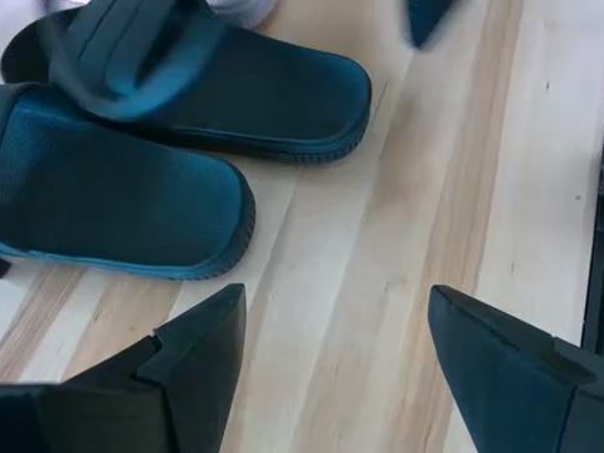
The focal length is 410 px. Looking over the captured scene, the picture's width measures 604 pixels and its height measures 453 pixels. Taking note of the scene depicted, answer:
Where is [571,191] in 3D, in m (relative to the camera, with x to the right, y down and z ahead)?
(0.181, -0.023, 0.271)

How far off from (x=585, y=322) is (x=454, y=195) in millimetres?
109

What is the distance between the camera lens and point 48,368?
0.24m

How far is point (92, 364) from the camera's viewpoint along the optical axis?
0.24 m

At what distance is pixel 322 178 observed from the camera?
0.28 m

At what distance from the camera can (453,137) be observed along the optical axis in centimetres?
28.4

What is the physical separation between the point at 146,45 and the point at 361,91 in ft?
0.44

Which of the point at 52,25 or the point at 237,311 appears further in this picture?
the point at 52,25

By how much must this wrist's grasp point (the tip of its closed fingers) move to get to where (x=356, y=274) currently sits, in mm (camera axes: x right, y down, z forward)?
(25, 10, 148)

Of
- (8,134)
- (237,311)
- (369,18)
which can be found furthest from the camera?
(369,18)

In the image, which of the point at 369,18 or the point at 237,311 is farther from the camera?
the point at 369,18

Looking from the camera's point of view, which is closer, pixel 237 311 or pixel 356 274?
pixel 237 311

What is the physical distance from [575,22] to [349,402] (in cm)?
33.2

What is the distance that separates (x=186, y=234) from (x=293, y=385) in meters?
0.11

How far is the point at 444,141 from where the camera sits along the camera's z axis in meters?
0.28

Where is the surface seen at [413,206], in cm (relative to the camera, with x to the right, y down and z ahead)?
(7.4, -1.3, 27.1)

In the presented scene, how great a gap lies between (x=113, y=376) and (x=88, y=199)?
208 mm

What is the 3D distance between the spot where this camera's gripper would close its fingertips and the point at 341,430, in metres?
0.15

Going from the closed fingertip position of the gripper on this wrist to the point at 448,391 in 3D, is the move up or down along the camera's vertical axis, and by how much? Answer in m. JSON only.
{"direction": "down", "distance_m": 0.075}

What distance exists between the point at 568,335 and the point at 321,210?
168 mm

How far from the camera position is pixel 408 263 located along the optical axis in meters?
0.26

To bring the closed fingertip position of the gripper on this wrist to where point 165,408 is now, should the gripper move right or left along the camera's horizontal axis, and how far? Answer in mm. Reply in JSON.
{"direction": "left", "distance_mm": 29}

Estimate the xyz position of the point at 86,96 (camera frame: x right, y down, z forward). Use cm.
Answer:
(-12.9, -7.8, 24.2)

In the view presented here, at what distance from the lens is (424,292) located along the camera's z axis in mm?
251

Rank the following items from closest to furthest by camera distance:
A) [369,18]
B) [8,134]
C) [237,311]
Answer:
[237,311] → [8,134] → [369,18]

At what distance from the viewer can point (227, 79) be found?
10.64 inches

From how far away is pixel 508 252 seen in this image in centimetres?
25.8
